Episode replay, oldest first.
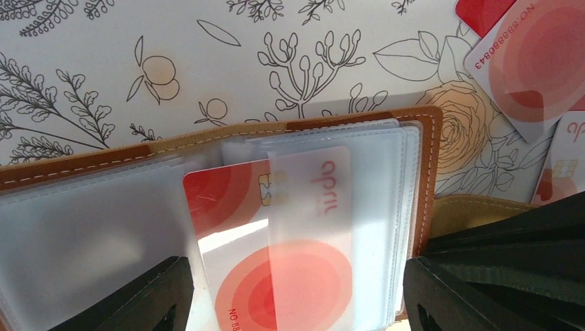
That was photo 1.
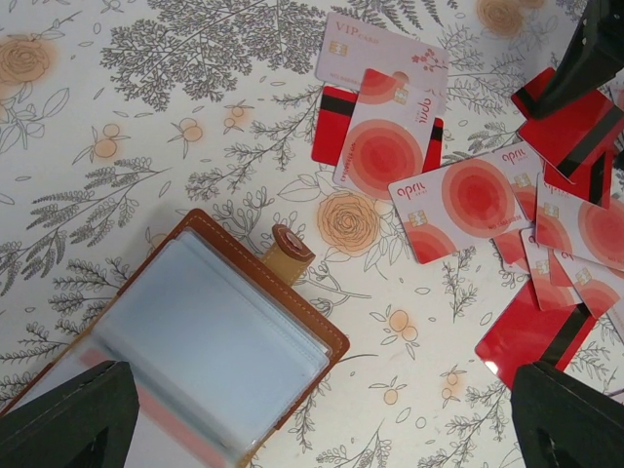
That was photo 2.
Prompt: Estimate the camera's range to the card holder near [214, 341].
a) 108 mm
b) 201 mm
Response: b) 201 mm

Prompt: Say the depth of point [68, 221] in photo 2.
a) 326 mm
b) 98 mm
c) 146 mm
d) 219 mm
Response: d) 219 mm

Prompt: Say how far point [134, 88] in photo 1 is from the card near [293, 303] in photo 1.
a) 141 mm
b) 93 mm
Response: b) 93 mm

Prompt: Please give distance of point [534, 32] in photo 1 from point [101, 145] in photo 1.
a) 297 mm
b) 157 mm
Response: b) 157 mm

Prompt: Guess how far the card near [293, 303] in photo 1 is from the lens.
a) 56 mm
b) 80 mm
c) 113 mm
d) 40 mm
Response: c) 113 mm

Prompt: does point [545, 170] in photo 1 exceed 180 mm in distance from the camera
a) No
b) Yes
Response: a) No

